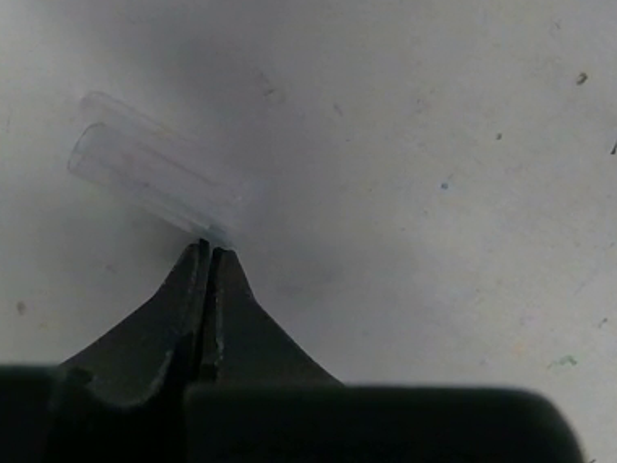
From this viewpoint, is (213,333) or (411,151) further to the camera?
(411,151)

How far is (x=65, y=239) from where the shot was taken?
0.453 feet

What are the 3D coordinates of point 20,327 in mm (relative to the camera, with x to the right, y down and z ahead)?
(-69, 23, 149)

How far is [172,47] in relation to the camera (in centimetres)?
12.0

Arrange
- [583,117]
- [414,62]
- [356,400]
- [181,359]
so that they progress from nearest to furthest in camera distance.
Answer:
1. [356,400]
2. [181,359]
3. [414,62]
4. [583,117]

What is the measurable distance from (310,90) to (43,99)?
5.5 cm

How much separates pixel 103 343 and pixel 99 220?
5.7cm

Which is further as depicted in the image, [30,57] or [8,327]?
[8,327]

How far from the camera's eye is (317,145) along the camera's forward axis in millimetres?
144

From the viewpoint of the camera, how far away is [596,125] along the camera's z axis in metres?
0.164

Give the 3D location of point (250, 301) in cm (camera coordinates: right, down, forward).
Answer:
(-1.0, 1.2, 10.9)

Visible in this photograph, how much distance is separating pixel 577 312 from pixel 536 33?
3.86 inches

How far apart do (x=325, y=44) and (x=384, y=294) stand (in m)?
0.075

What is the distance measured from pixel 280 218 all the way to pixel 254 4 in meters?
0.052

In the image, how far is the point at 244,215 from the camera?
14.9 centimetres

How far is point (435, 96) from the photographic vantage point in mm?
145

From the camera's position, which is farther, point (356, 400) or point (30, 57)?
point (30, 57)

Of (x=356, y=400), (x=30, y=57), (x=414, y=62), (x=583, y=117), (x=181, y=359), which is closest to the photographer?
(x=356, y=400)

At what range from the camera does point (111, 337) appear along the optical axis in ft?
0.296

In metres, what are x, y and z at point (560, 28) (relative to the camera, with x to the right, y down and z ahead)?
(0.056, -0.045, 0.145)

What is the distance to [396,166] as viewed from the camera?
0.153 metres

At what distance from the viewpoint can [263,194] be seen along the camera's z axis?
14.7 cm
